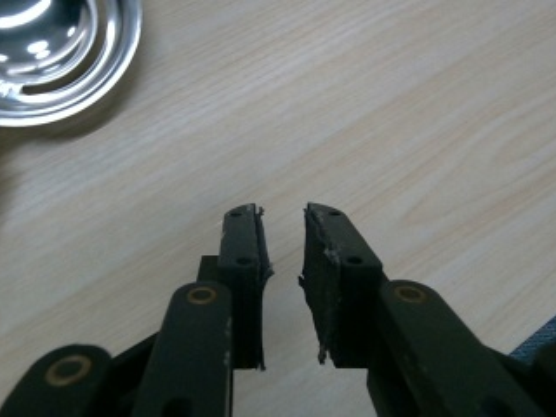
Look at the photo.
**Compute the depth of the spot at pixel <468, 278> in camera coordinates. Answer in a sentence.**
I'd estimate 15.6 centimeters.

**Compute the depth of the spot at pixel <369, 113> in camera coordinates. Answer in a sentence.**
I'd estimate 15.1 centimeters.

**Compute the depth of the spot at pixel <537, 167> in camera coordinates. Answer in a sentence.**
I'd estimate 16.8 centimeters.

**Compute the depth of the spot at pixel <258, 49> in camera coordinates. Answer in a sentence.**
I'd estimate 14.1 centimeters.

